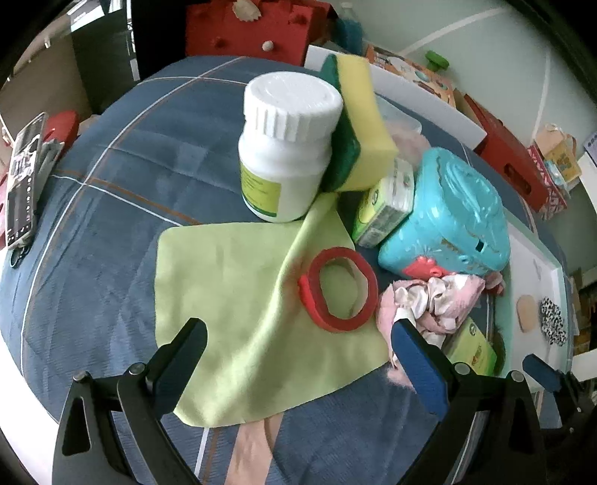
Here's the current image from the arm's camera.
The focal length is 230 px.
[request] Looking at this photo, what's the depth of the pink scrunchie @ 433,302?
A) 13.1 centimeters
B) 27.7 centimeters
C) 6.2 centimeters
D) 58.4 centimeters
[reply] A
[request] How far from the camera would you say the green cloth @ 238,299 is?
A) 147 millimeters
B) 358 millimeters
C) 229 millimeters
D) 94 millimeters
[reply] A
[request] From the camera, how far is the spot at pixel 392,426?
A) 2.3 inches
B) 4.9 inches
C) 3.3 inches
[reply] B
